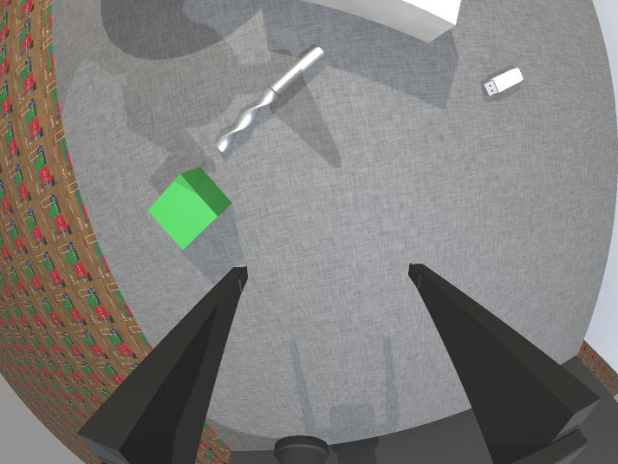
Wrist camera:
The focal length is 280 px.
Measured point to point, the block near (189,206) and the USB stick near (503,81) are 11.7 inches apart.
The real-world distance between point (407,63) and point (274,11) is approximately 4.8 inches.
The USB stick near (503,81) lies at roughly 7.8 inches from the camera.
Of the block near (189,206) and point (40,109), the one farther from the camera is point (40,109).
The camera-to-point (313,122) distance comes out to 8.8 inches.
